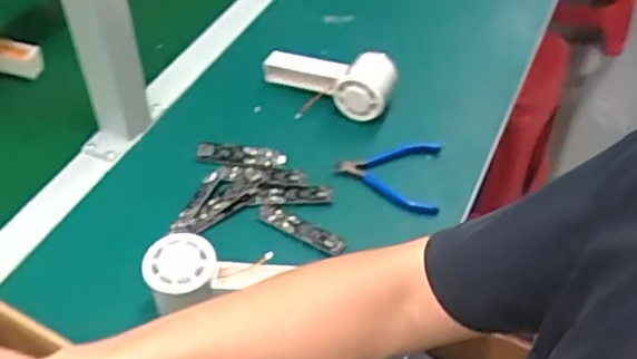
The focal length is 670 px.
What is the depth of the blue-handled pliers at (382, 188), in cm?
71.1
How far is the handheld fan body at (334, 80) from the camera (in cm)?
77.2
